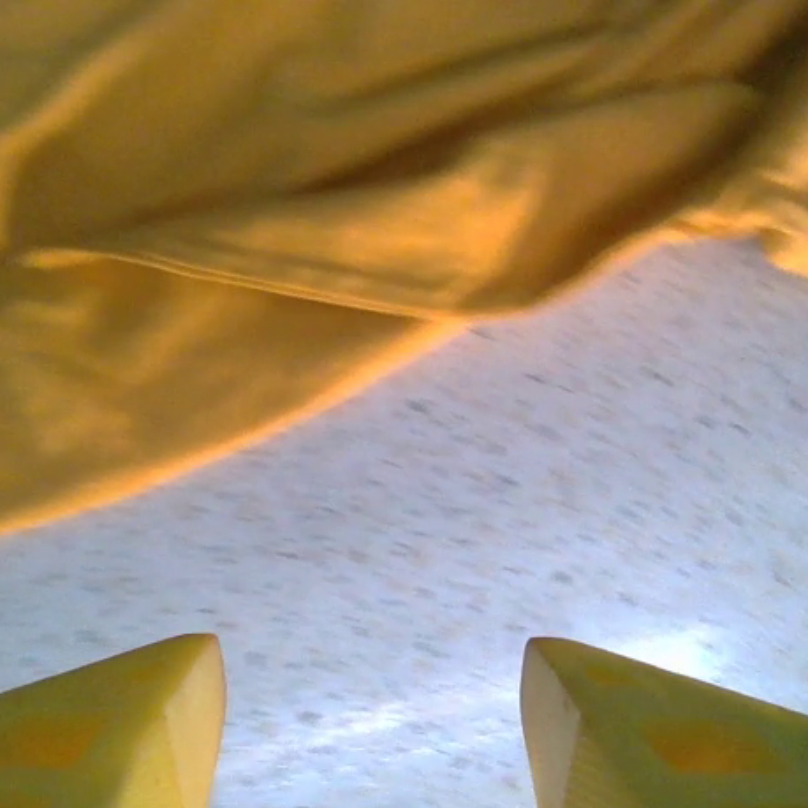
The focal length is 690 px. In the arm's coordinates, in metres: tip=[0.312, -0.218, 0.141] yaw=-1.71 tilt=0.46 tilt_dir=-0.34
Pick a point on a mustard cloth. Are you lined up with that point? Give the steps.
Mustard cloth: pixel (111, 236)
Where the gripper would land: (333, 520)
Error right in the picture ≈ -0.066 m
Error up in the picture ≈ 0.087 m
Picture right, in the arm's axes = (cos(yaw), sin(yaw)) = (cos(-1.71), sin(-1.71)) = (-0.139, -0.990)
Picture up, in the arm's axes = (-sin(yaw), cos(yaw)) = (0.990, -0.139)
Move = error right · picture right + error up · picture up = -0.066 · (-0.139, -0.990) + 0.087 · (0.990, -0.139) = (0.095, 0.053) m
Goal = tip + move = (0.312, -0.218) + (0.095, 0.053) = (0.407, -0.165) m
Distance to move = √(0.095² + 0.053²) = 0.109 m
Lined up (within 0.02 m)? 0.109 ≥ 0.02, so no
